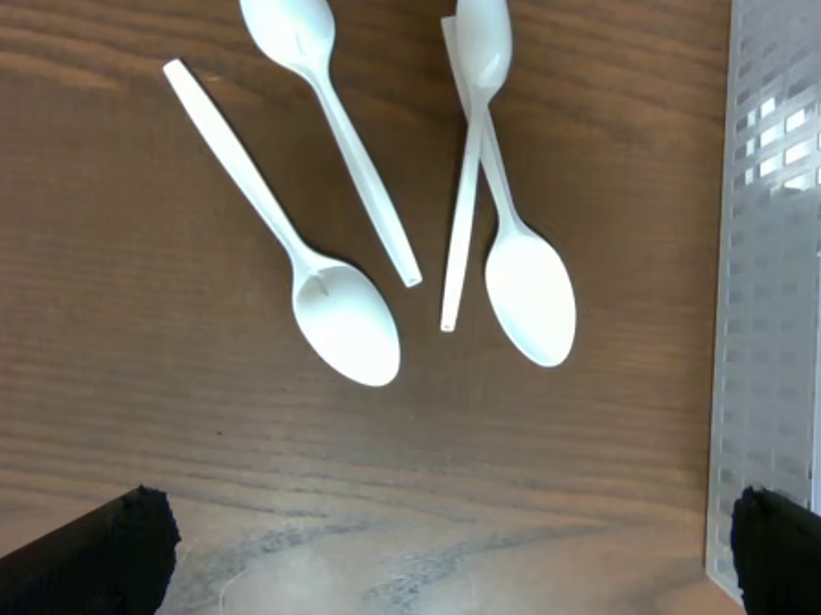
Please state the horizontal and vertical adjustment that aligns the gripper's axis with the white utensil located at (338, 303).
4.6 cm to the left, then 3.8 cm down.
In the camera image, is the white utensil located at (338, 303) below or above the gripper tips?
Above.
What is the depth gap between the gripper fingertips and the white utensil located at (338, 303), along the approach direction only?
About 16.1 cm.
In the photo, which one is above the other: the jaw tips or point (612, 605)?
The jaw tips.
